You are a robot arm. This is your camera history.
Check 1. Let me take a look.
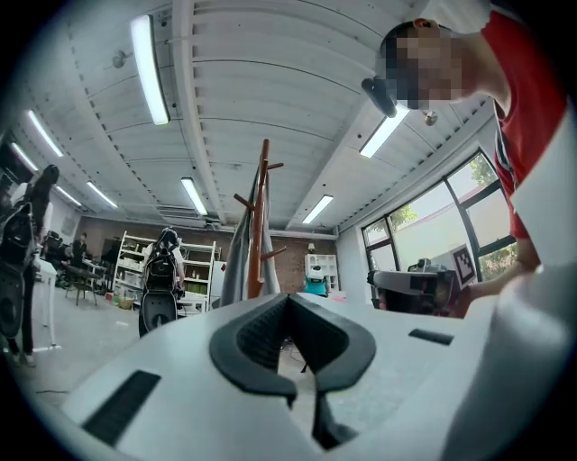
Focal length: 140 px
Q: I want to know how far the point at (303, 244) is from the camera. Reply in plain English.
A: Maybe 4.33 meters.
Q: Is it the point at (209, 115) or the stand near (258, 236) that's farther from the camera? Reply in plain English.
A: Looks like the point at (209, 115).
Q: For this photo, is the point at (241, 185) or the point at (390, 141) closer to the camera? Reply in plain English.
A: The point at (390, 141), it seems.
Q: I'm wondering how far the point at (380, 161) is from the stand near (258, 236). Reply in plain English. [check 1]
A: About 2.59 meters apart.
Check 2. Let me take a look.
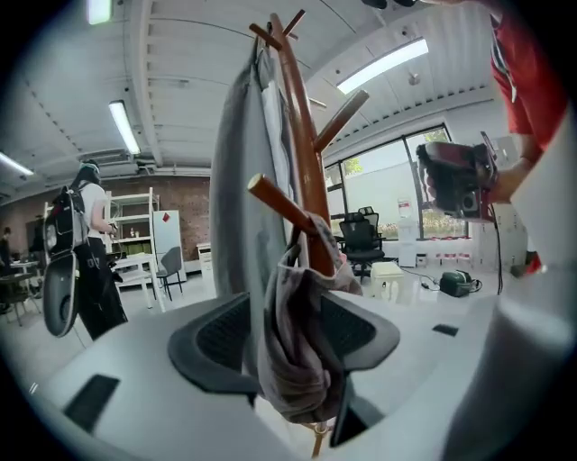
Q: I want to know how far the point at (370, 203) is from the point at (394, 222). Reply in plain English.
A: approx 0.72 meters
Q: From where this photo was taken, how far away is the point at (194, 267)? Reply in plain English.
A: Somewhere near 2.74 meters.
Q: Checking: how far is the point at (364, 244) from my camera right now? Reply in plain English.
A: The point at (364, 244) sits about 2.07 meters away.
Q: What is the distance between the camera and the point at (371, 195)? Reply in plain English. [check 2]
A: About 2.94 meters from the camera.
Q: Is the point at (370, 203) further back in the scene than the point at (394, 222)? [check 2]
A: Yes
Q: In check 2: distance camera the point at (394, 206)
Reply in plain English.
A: Somewhere near 2.53 meters.
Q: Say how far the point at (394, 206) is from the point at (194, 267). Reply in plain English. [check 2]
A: Approximately 4.74 meters.
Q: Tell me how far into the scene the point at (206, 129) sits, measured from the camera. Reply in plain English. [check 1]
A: It's roughly 1.40 meters from the lens.
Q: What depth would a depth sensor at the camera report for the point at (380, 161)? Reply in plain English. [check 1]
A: Close to 1.96 meters.
